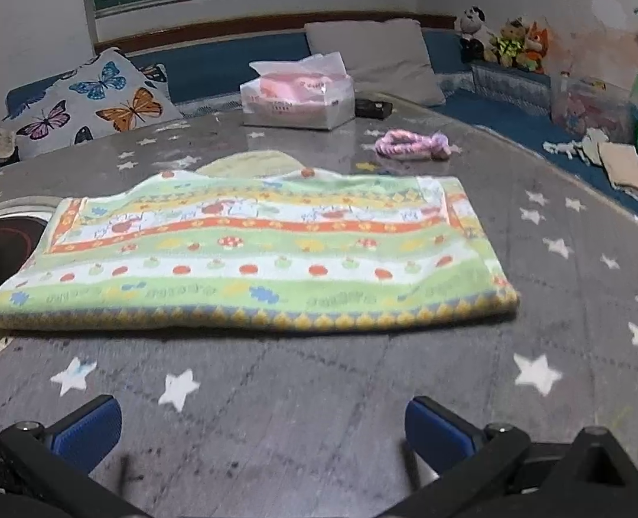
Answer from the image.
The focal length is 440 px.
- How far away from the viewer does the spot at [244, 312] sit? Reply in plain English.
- Roughly 20.7 cm.
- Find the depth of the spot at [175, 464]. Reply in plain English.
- Roughly 14.9 cm from the viewpoint.
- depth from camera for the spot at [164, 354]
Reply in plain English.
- That's 20.0 cm.
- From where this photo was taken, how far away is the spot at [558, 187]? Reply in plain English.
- 36.4 cm or so.
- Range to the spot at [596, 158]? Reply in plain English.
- Looks like 128.9 cm.
